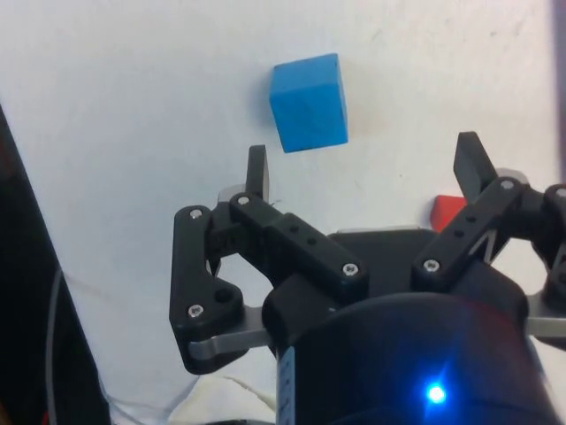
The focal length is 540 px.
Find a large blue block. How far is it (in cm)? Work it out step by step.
Pixel: (306, 102)
Edges: (300, 60), (314, 148)
Apparent span = √((314 − 300)² + (148 − 60)²) = 89 px
Real span ≈ 6.7 cm
Depth = focal length × real span ÷ apparent span = 540 × 6.7 ÷ 89 = 40.7 cm
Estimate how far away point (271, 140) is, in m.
0.456
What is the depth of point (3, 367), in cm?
107.6
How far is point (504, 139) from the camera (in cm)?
43.8
